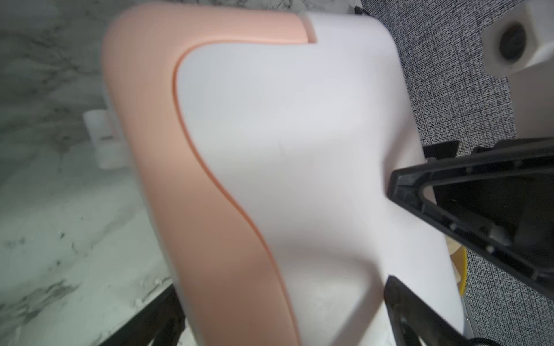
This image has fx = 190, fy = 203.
Checking: how far is the lid at (284,135) from my camera right now? Use a full sentence. -> From the look of it, the lid at (284,135) is 7.0 cm from the camera.
How much distance lies between pixel (341,146) and the lid at (284,135), point to point? Tell me briefly. -> Straight-line distance, pixel (341,146) to the lid at (284,135): 2.9 cm.
Give me the depth of pixel (379,68). Use a full sentence. -> Pixel (379,68) appears at a camera distance of 10.2 cm.
Determine whether pixel (320,65) is positioned at a distance of less than 4 cm from the camera. -> No.
please estimate depth for pixel (100,206)
Use a full sentence. -> The range from the camera to pixel (100,206) is 15.6 cm.
Please determine how far apart pixel (365,184) and pixel (321,34) are. Use a full sentence. -> A string stretched from pixel (365,184) to pixel (321,34) would measure 6.6 cm.
